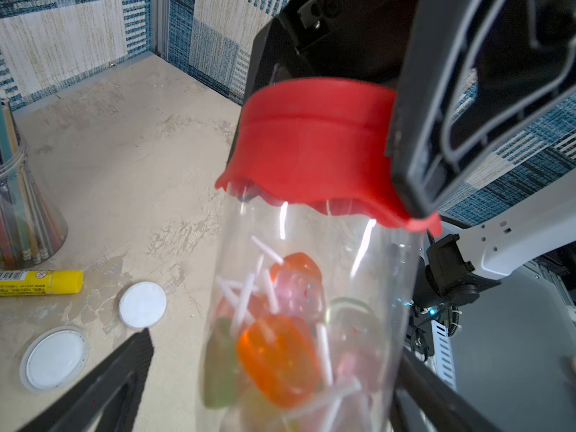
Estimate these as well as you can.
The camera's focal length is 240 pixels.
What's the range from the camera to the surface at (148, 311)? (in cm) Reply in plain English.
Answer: From the lens, the surface at (148, 311) is about 28.3cm away.
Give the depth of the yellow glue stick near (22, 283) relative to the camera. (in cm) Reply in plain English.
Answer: From where the picture was taken, the yellow glue stick near (22, 283) is about 23.1cm away.
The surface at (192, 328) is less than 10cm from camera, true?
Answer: No
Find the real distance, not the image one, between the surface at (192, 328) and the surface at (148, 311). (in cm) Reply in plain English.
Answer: In the real scene, the surface at (192, 328) and the surface at (148, 311) are separated by 5.8cm, point to point.
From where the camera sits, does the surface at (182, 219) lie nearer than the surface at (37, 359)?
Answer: No
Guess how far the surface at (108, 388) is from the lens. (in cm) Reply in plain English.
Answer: The distance between the lens and the surface at (108, 388) is 6.8cm.
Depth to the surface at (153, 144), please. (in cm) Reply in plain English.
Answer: The photo places the surface at (153, 144) at a depth of 42.4cm.
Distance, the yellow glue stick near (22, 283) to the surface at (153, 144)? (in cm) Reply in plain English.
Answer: In the real scene, the yellow glue stick near (22, 283) and the surface at (153, 144) are separated by 27.4cm, point to point.
